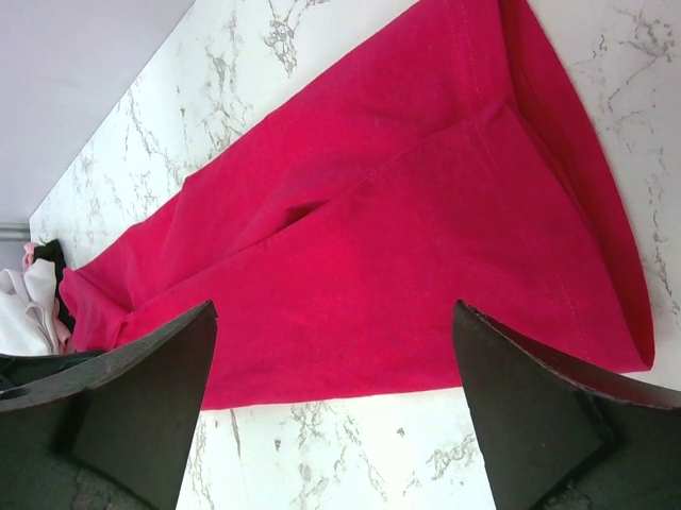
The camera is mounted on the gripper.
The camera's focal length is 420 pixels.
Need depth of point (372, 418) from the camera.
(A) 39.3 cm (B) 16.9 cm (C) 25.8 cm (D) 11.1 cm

C

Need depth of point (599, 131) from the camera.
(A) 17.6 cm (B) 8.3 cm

A

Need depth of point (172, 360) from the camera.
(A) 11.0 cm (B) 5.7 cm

A

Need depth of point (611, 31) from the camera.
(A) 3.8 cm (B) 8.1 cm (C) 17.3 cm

C

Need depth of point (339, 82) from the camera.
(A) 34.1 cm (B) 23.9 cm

B

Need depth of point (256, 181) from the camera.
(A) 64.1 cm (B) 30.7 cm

B

